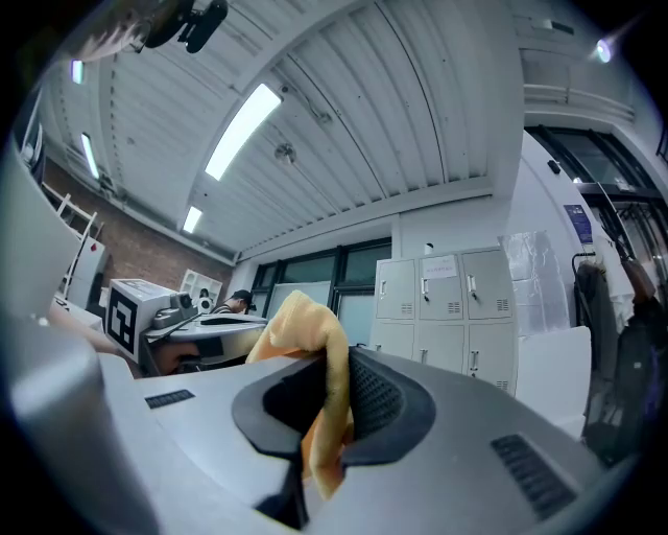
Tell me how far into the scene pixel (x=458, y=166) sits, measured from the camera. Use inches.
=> ~49.9 in
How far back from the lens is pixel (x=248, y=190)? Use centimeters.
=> ~205.7 cm
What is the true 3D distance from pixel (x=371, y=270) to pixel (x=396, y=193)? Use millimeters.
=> ~1095 mm
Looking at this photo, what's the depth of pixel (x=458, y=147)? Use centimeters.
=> ~109.0 cm
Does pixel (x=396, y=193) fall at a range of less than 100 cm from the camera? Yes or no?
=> no
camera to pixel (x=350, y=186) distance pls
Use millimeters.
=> ~1852 mm
